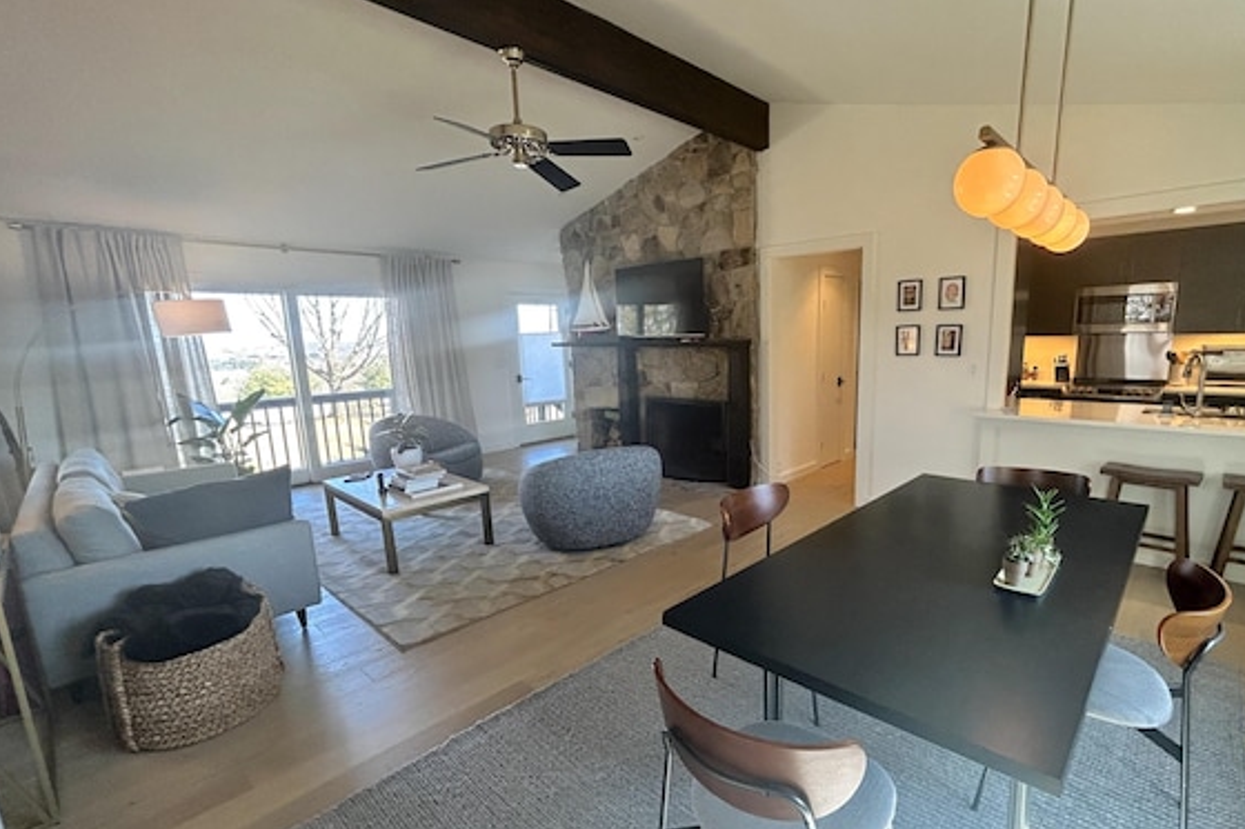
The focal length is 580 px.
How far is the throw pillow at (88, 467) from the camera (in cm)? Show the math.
Opposite edges: (57, 470), (123, 482)
Physical size ≈ 38.5 cm
Apparent size = sqrt((123 - 57)^2 + (482 - 470)^2) = 67 px
Depth = focal length * physical size / apparent size = 580 * 38.5 / 67 = 333.3 cm
